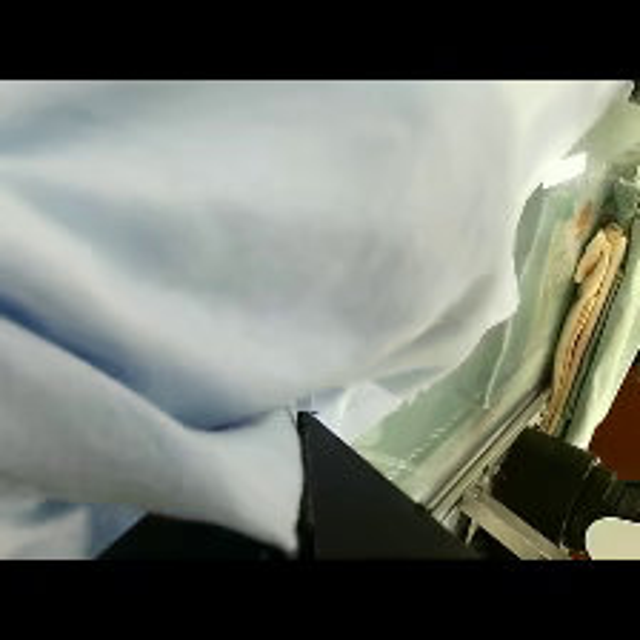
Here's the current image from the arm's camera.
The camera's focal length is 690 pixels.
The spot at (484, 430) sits sixty-three centimetres from the camera.
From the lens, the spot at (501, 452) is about sixty-nine centimetres away.
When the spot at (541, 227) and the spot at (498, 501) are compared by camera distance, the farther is the spot at (498, 501).
